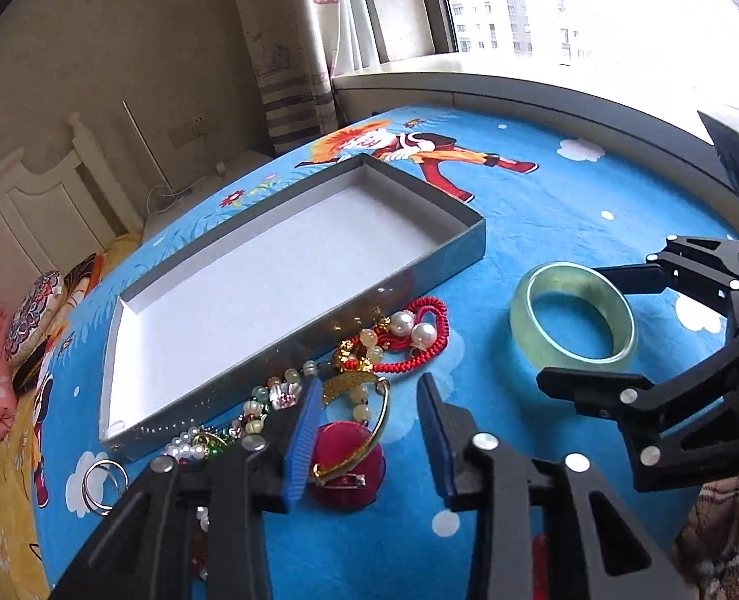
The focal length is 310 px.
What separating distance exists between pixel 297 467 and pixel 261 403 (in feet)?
0.302

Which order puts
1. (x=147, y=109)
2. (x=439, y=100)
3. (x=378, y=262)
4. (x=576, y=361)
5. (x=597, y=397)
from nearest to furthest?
(x=597, y=397) < (x=576, y=361) < (x=378, y=262) < (x=439, y=100) < (x=147, y=109)

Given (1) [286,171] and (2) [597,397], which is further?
(1) [286,171]

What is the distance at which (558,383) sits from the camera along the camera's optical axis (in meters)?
0.116

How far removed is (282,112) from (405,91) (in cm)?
48.5

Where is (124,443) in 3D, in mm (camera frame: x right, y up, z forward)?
(-154, -89, 137)

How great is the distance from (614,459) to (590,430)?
0.021 meters

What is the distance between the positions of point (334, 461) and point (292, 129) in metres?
0.993

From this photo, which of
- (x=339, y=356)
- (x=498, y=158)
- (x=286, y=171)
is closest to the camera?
(x=339, y=356)

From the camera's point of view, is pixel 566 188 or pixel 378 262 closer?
pixel 378 262

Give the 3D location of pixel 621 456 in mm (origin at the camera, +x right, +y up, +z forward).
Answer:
(120, -74, 99)

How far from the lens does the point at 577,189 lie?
23.5cm

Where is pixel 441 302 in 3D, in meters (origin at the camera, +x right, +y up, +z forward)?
(0.041, -0.001, 0.177)

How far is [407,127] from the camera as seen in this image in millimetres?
418

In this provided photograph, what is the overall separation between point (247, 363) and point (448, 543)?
13.0cm

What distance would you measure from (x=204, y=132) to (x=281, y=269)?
1.108 metres

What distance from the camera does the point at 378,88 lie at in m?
0.594

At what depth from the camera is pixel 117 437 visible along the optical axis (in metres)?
0.132

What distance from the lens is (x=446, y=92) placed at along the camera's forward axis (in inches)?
18.12

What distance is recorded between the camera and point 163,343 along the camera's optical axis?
0.218m

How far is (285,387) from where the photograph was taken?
0.520 ft

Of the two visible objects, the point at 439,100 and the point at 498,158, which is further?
the point at 439,100

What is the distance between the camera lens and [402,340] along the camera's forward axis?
0.563 feet
